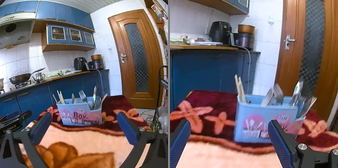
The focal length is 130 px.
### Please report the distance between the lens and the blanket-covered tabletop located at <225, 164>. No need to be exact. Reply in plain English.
From the viewpoint of this photo, the blanket-covered tabletop located at <225, 164> is 214 mm away.

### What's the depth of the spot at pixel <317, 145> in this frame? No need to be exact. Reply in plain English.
In camera coordinates, the spot at pixel <317, 145> has a depth of 309 mm.

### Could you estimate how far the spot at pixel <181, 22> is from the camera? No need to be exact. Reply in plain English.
From the lens, the spot at pixel <181, 22> is about 1010 mm away.

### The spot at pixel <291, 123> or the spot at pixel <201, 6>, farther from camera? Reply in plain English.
Of the two, the spot at pixel <291, 123> and the spot at pixel <201, 6>, the farther is the spot at pixel <201, 6>.

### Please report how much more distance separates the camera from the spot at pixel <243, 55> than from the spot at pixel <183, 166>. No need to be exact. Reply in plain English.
Taking the spot at pixel <183, 166> as the reference, the spot at pixel <243, 55> is farther away by 1149 mm.

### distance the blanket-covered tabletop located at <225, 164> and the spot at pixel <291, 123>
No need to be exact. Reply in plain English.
A straight line from the blanket-covered tabletop located at <225, 164> to the spot at pixel <291, 123> would be 192 mm long.

